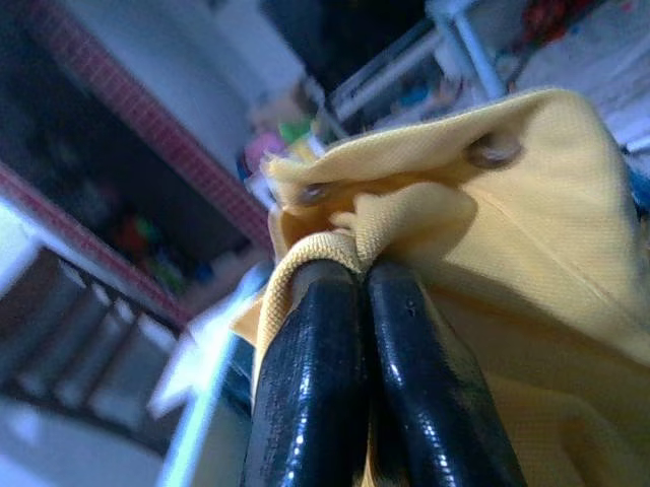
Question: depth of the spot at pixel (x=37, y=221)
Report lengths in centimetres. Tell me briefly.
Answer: The camera is separated from the spot at pixel (x=37, y=221) by 105.4 centimetres.

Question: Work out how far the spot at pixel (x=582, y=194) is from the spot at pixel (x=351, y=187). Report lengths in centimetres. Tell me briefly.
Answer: distance from the spot at pixel (x=582, y=194) to the spot at pixel (x=351, y=187) is roughly 5.3 centimetres

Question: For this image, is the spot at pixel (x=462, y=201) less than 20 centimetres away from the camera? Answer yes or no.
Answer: yes

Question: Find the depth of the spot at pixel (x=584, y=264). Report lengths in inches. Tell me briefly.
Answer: The depth of the spot at pixel (x=584, y=264) is 3.7 inches.

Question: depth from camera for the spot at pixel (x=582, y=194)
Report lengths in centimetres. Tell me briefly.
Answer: Along the camera's viewing axis, the spot at pixel (x=582, y=194) is 9.2 centimetres out.

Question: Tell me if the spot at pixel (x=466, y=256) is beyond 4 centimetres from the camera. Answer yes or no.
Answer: yes

